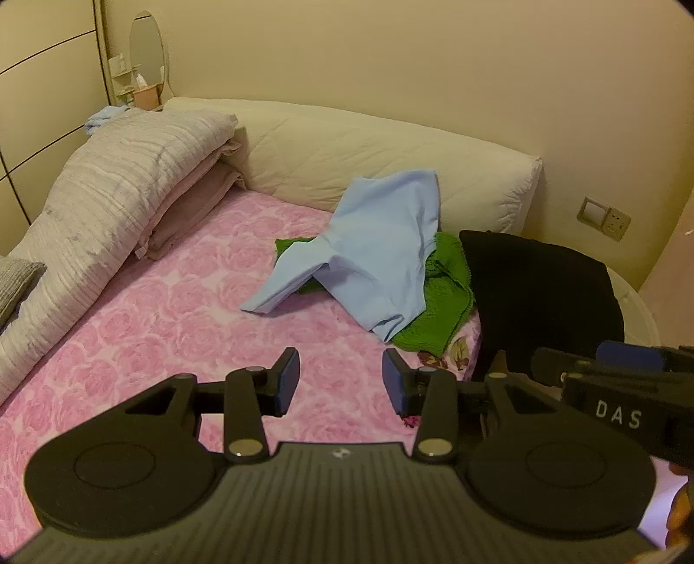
From the camera, how far is the green garment located at (438, 313) in inches? 25.4 inches
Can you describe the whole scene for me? A black gripper with two jaws reaches over a bed with a pink patterned cover. A light blue cloth lies on top of a green one near a long cream cushion against the wall, with something black draped to the right. Pale bedding is piled on the left, and a small mirror stands in the far corner.
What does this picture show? It shows a black gripper held over a pink bed with a few pieces of cloth lying on it.
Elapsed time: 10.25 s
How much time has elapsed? 10.25 seconds
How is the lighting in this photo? The room is lit well enough to see the bed and the cloths clearly.
Report the depth value at the headboard located at (347, 143). Give it in inches. 33.3 inches
